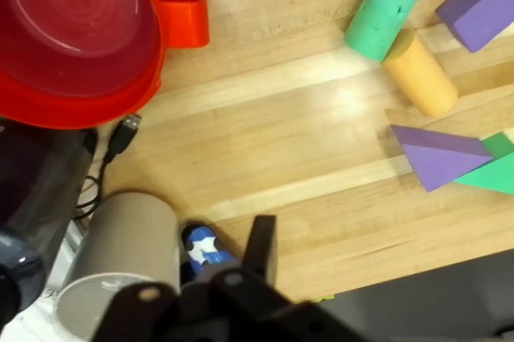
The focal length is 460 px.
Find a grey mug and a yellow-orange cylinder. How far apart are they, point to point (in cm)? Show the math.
Grey mug: pixel (125, 241), depth ≈ 39.0 cm
Yellow-orange cylinder: pixel (419, 74), depth ≈ 38.6 cm
Difference across the image ≈ 28.6 cm
Depth difference = 39.0 − 38.6 = 0.4 cm
Straight-line distance = √(difference across the image² + depth difference²) = √(28.6² + 0.4²) = 28.6 cm
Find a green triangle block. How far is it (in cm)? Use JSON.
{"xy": [501, 168], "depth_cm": 47.0}
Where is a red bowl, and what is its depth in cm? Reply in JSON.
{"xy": [166, 15], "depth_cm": 28.8}
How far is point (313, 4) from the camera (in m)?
0.372
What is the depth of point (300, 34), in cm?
38.5
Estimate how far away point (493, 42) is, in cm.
42.2
